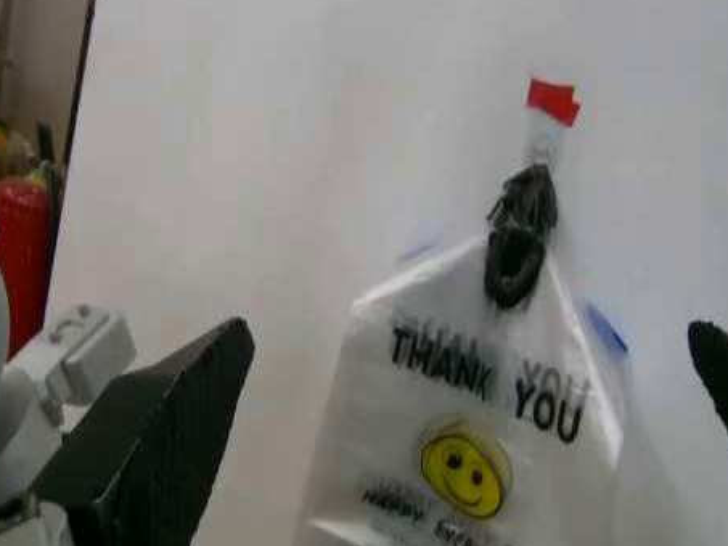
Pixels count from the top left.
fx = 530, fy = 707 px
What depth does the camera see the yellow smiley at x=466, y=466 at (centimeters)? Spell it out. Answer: Fifty-nine centimetres.
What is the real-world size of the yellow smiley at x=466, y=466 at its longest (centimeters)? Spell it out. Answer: Ten centimetres.
